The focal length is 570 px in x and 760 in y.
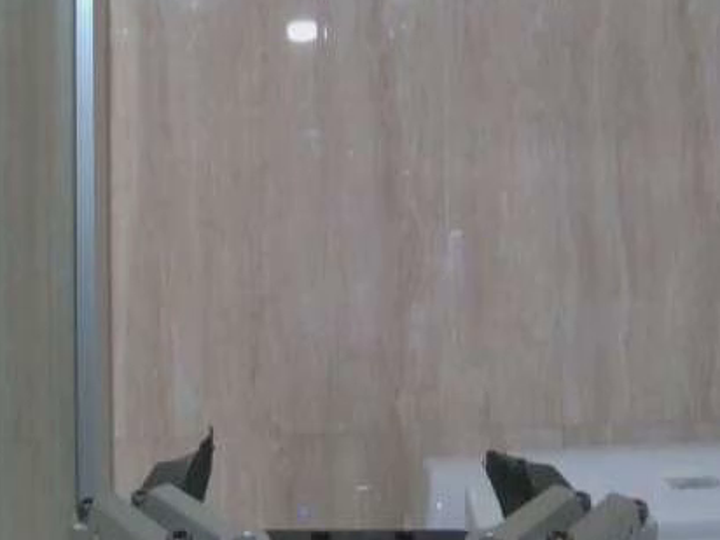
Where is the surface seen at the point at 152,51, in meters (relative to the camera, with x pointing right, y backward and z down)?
(-0.268, -0.723, -0.210)

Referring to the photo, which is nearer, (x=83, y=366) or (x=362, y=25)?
(x=83, y=366)

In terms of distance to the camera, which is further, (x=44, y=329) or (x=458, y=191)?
(x=458, y=191)

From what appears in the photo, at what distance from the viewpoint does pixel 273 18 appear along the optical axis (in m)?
0.743

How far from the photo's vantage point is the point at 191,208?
0.707 m

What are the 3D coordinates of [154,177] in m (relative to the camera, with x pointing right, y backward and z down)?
(-0.260, -0.705, -0.087)

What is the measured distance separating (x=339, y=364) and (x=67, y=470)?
12.75 inches

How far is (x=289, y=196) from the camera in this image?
72.4 cm

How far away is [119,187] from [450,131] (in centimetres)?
42.4

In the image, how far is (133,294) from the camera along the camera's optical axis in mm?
686

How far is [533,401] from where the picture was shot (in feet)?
2.408

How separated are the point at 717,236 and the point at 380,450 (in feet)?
1.569

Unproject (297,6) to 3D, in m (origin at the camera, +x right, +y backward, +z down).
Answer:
(-0.084, -0.747, -0.258)

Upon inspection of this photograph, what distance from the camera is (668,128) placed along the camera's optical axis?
30.05 inches

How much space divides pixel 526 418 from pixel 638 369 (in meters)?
0.149

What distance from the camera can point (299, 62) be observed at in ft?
2.434

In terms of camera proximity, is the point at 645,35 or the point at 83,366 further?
the point at 645,35

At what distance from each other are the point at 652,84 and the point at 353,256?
427 millimetres

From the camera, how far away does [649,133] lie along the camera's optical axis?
763 millimetres

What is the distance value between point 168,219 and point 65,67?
0.182 meters

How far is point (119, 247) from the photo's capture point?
69.0 centimetres
